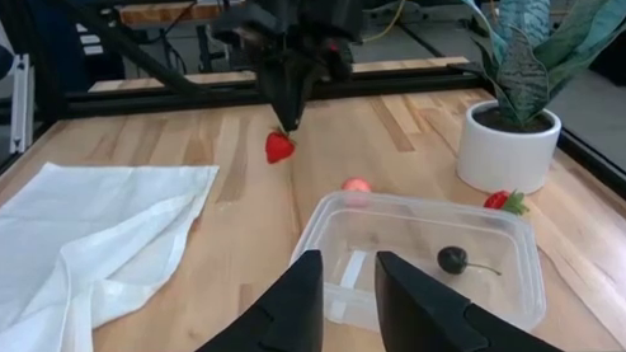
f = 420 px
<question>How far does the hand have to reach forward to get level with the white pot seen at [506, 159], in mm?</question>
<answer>I'd say 325 mm.</answer>
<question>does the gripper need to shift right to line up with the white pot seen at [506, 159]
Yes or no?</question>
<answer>Yes</answer>
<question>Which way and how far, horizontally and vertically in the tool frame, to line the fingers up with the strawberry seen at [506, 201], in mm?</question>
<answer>Move 171 mm right and 88 mm down.</answer>
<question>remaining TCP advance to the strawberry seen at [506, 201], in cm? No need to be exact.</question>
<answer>About 28 cm, forward only.</answer>
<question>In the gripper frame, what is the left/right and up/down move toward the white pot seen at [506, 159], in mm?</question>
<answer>Move 185 mm right and 58 mm down.</answer>
